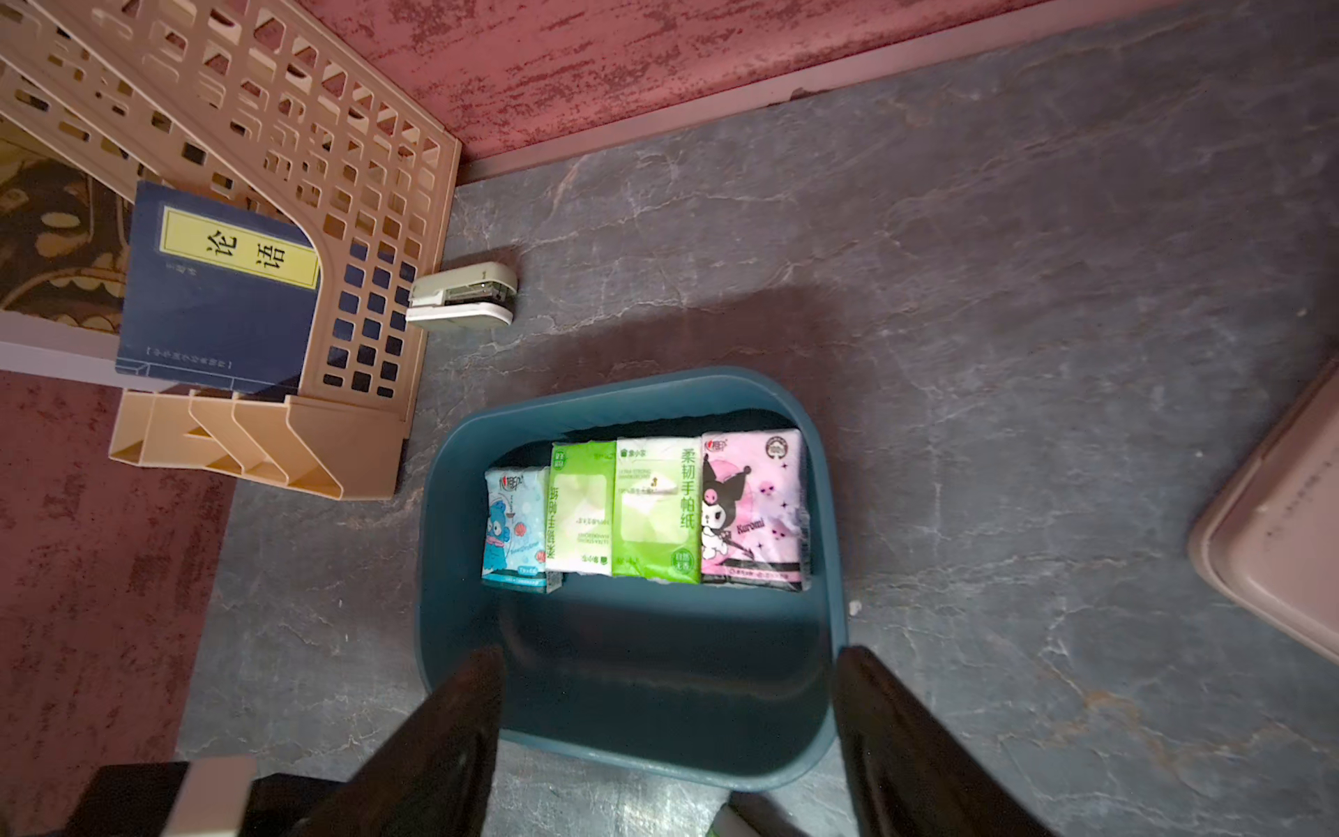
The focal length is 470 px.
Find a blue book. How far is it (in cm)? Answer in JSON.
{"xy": [225, 268], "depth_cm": 35.5}
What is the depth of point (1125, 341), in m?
0.21
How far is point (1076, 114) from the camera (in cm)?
22.8
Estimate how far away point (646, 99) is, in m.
0.37
